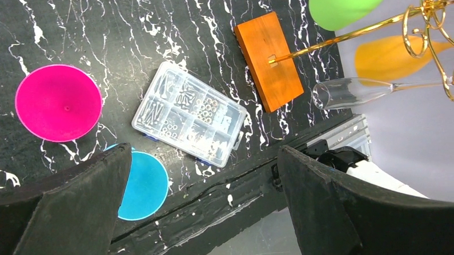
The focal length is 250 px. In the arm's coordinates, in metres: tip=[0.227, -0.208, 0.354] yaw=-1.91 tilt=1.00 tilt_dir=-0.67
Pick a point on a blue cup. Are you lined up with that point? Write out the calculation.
Blue cup: at (147, 186)
Spot straight below the gripper: (121, 136)
Gap right in the image: about 0.018 m
Gap up in the image: about -0.067 m
Image right, in the arm's axes = (cos(yaw), sin(yaw)) = (cos(-1.91), sin(-1.91)) = (-0.333, -0.943)
Image up, in the arm's axes = (-sin(yaw), cos(yaw)) = (0.943, -0.333)
Move = gap right * image right + gap up * image up = 0.018 * (-0.333, -0.943) + (-0.067) * (0.943, -0.333) = (-0.069, 0.005) m
Goal = tip + move = (0.227, -0.208) + (-0.069, 0.005) = (0.158, -0.203) m
Distance to move = sqrt((-0.069)^2 + 0.005^2) = 0.069 m
Lined up (within 0.02 m)? 0.069 >= 0.02, so no
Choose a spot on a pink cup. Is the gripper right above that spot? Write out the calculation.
Pink cup: at (57, 96)
Spot straight below the gripper: (121, 136)
Gap right in the image: about -0.095 m
Gap up in the image: about 0.056 m
Image right, in the arm's axes = (cos(yaw), sin(yaw)) = (cos(-1.91), sin(-1.91)) = (-0.333, -0.943)
Image up, in the arm's axes = (-sin(yaw), cos(yaw)) = (0.943, -0.333)
Move = gap right * image right + gap up * image up = -0.095 * (-0.333, -0.943) + 0.056 * (0.943, -0.333) = (0.084, 0.071) m
Goal = tip + move = (0.227, -0.208) + (0.084, 0.071) = (0.311, -0.137) m
Distance to move = sqrt(0.084^2 + 0.071^2) = 0.110 m
Lined up (within 0.02 m)? 0.110 >= 0.02, so no
